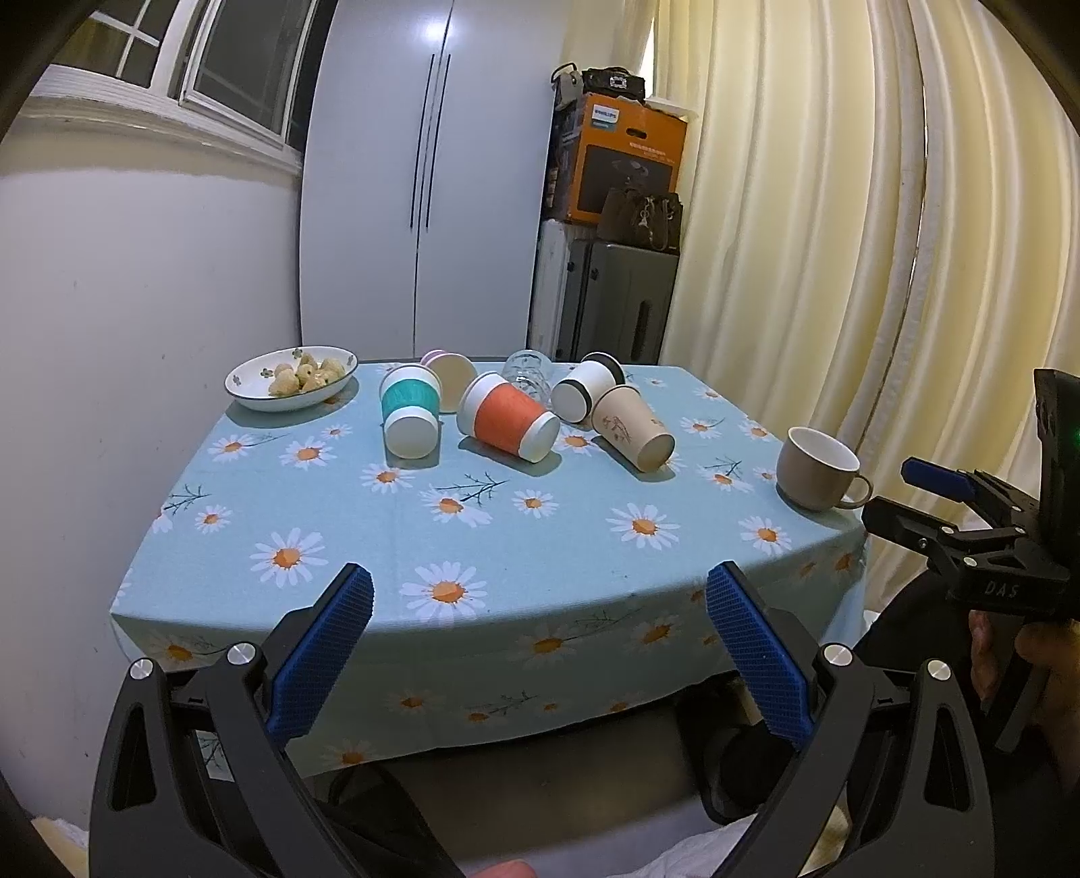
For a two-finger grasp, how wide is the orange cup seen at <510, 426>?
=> 0.066 meters
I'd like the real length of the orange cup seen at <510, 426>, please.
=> 0.108 meters
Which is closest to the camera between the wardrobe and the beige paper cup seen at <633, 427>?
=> The beige paper cup
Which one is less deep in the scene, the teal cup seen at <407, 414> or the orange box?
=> The teal cup
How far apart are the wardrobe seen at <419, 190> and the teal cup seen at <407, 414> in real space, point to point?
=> 1.455 meters
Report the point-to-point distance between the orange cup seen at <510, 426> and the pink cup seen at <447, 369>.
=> 0.137 meters
